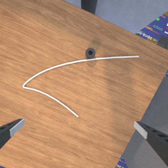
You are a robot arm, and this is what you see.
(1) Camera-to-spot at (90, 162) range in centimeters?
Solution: Depth: 41.5 centimeters.
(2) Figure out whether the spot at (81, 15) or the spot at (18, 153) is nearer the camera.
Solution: The spot at (81, 15) is closer to the camera.
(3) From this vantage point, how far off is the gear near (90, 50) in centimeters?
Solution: Looks like 34.7 centimeters.
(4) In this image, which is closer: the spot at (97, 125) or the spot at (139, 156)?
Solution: the spot at (97, 125)
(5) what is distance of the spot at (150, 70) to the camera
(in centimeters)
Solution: About 37.1 centimeters.
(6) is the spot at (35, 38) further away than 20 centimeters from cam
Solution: Yes
